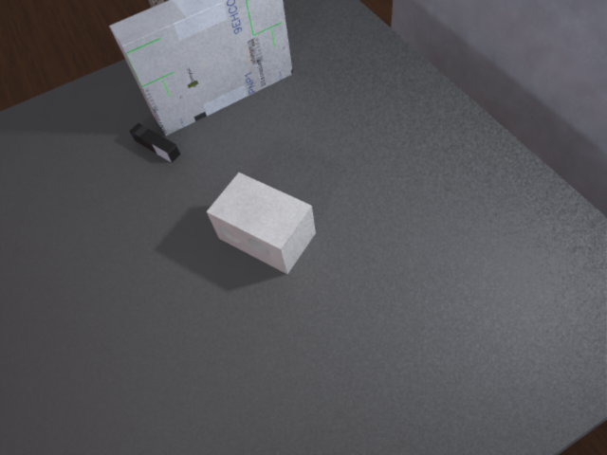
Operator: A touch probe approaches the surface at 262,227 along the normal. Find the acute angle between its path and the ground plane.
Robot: ~90°
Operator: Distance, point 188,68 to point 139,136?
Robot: ~11.9 centimetres
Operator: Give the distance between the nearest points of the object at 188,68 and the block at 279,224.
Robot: ~17.2 centimetres
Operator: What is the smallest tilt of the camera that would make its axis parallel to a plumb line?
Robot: ~32°
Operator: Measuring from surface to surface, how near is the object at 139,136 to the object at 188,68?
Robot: ~1.3 centimetres
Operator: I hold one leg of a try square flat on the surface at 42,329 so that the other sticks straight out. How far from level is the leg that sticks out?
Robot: ~90°
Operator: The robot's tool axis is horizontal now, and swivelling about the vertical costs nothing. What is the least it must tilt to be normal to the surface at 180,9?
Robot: ~90°
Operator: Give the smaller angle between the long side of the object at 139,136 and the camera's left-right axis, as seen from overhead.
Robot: ~36°
